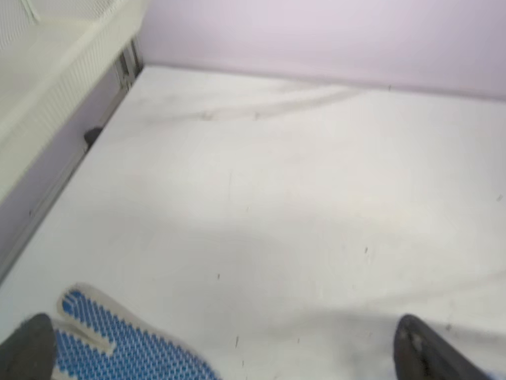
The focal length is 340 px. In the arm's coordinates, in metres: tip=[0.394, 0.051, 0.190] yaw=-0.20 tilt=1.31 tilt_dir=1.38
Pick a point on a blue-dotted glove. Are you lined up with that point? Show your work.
Blue-dotted glove: pixel (120, 377)
Going straight down, the gripper lands: below the picture
Error right in the picture ≈ -0.079 m
Error up in the picture ≈ 0.038 m
Picture right, in the arm's axes = (cos(yaw), sin(yaw)) = (cos(-0.20), sin(-0.20)) = (0.980, -0.199)
Picture up, in the arm's axes = (-sin(yaw), cos(yaw)) = (0.199, 0.980)
Move = error right × picture right + error up × picture up = -0.079 × (0.980, -0.199) + 0.038 × (0.199, 0.980) = (-0.070, 0.053) m
Goal = tip + move = (0.394, 0.051) + (-0.070, 0.053) = (0.324, 0.104) m
Length of the move = √((-0.070)² + 0.053²) = 0.088 m
Lined up (within 0.02 m)? 0.088 ≥ 0.02, so no
